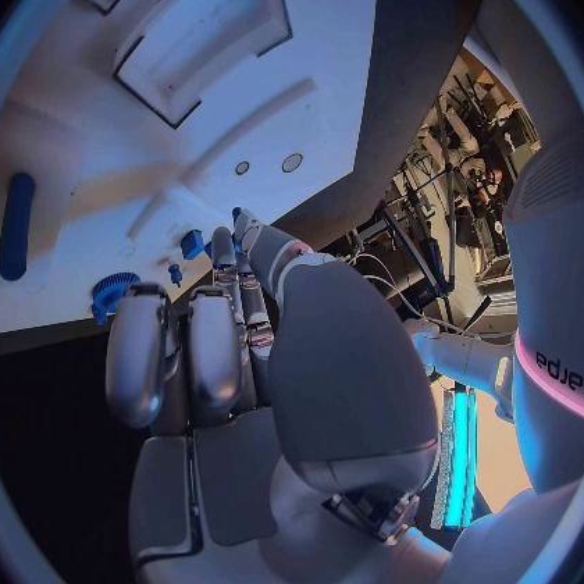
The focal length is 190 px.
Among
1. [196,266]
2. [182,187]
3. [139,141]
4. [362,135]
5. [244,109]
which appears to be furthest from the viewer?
[196,266]

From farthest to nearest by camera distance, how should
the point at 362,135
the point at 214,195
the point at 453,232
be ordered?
1. the point at 453,232
2. the point at 362,135
3. the point at 214,195

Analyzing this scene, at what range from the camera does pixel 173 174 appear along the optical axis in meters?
0.110

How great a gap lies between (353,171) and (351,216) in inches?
9.24

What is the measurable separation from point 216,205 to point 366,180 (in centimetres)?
28.2

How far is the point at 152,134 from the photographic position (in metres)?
0.076

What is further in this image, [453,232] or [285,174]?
[453,232]

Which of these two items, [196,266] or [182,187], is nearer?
[182,187]

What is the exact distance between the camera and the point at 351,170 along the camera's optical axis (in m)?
0.253

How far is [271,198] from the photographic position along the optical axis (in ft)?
0.691

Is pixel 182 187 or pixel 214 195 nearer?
pixel 182 187

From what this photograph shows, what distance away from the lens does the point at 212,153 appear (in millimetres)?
115

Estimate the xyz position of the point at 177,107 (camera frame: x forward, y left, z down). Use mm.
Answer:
(61, 53, -69)

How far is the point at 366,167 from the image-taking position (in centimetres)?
27.1

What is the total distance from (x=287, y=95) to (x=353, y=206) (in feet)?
1.188

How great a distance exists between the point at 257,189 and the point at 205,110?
97 millimetres

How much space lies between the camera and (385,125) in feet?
0.608

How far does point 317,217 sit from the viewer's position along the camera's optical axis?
374mm

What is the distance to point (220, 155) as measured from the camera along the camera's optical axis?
4.66 inches

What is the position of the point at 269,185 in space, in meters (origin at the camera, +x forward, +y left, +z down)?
(0.185, 0.024, -0.090)

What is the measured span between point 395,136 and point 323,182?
0.420ft

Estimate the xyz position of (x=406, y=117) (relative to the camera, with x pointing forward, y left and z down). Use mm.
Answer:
(179, -152, -185)

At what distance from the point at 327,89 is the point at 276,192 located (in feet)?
0.359
